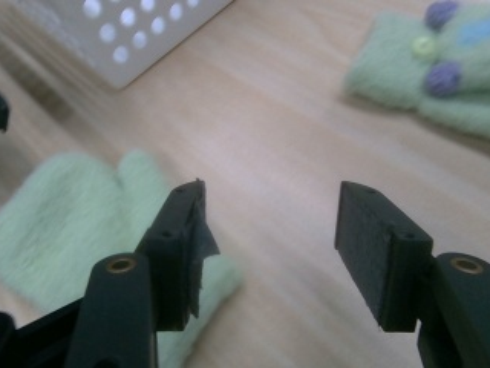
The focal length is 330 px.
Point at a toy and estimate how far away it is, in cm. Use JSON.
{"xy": [460, 66], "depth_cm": 15.1}
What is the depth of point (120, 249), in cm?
13.2
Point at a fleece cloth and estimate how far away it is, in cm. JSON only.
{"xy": [75, 218], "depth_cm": 14.9}
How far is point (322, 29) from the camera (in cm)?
20.8
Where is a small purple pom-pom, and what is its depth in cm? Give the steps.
Location: (443, 77)
Edge pixels: (442, 63), (442, 95)
Apparent size = 95 − 63 = 32 px
True size ≈ 1.5 cm
Depth = focal length × true size ÷ apparent size = 330 × 1.5 ÷ 32 = 15.5 cm
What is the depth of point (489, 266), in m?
0.065
